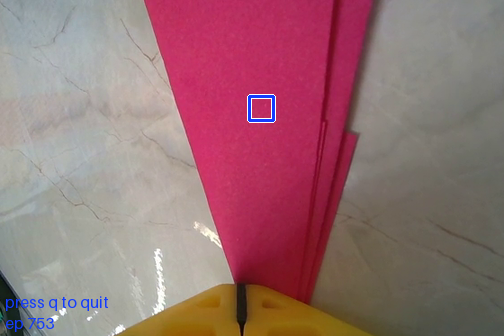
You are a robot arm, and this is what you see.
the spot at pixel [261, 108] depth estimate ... 7 cm
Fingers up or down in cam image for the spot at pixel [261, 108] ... Up
